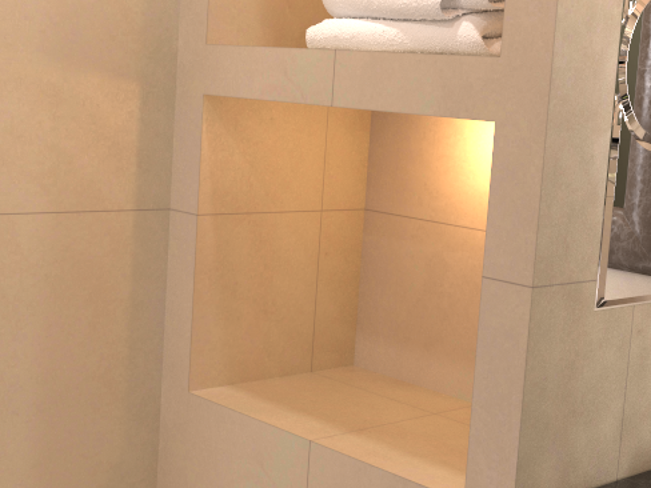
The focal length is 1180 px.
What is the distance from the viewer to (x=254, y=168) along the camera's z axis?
1981 millimetres

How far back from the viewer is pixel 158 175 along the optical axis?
1.95 metres

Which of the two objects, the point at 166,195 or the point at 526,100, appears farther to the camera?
the point at 166,195

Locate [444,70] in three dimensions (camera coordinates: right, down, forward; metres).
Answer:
(0.15, -0.22, 1.51)

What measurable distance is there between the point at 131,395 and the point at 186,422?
0.10m

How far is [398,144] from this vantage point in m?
2.10

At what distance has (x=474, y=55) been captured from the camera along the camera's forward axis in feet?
5.05

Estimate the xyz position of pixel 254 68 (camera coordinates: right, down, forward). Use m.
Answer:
(-0.11, -0.27, 1.79)

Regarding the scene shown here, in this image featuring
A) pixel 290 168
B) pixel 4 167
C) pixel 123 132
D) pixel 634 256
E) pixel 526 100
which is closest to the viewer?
pixel 526 100

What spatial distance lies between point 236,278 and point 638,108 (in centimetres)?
77

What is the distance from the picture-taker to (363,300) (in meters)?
2.18

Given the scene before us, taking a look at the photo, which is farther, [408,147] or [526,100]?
[408,147]

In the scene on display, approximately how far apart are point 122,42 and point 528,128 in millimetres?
746

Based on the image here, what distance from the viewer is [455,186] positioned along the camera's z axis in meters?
2.00

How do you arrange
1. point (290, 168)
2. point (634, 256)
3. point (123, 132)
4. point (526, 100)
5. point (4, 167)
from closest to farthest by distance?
1. point (526, 100)
2. point (634, 256)
3. point (4, 167)
4. point (123, 132)
5. point (290, 168)

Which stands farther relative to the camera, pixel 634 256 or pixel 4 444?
pixel 4 444

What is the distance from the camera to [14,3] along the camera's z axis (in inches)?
68.4

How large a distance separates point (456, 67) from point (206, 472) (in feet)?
2.70

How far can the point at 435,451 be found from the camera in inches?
67.7

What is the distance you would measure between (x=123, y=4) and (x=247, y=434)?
2.29ft

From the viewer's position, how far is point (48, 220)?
1.83 meters

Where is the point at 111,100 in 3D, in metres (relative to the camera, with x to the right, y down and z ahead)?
(-0.34, -0.23, 1.87)

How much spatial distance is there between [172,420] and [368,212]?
0.51 m
